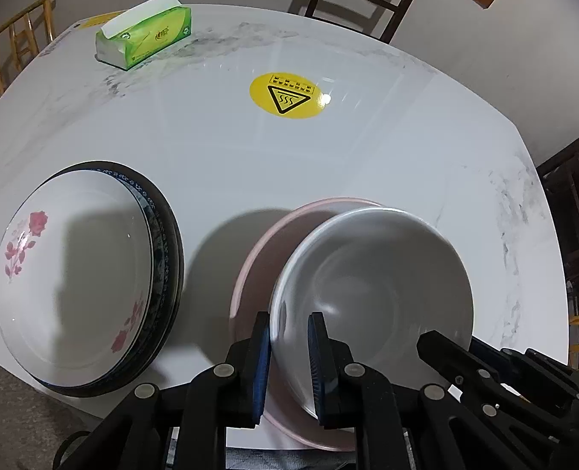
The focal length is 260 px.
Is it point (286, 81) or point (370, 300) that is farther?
point (286, 81)

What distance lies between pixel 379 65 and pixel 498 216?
0.339 meters

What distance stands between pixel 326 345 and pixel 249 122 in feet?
0.820

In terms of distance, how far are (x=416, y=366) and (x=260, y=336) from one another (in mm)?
104

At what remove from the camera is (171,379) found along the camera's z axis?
0.165 m

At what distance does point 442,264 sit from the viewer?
0.134 meters

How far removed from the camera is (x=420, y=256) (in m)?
0.143

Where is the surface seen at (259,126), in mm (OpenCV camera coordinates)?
(-33, -120, 270)

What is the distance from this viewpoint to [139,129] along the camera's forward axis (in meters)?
0.238

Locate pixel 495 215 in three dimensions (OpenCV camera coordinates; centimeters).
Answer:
(33.0, -3.8, 32.5)

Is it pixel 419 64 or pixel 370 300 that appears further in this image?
pixel 419 64

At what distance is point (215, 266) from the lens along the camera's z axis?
20.6 centimetres

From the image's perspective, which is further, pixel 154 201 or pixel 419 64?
pixel 419 64

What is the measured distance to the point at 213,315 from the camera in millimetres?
191

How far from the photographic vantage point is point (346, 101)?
32.2cm

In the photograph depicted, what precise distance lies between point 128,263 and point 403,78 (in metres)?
0.518

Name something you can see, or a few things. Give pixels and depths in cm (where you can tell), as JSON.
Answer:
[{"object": "white marble desk", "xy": [336, 167], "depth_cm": 27.1}, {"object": "round yellow warning sticker", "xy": [288, 96], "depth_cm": 30.0}, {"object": "white bowl", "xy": [379, 286], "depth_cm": 16.1}, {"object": "green tissue box", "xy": [144, 37]}, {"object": "pink bowl", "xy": [260, 270], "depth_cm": 13.2}, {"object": "dark-rimmed blue-patterned plate", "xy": [168, 260], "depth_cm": 17.3}]

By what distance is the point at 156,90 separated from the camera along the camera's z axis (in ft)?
0.865
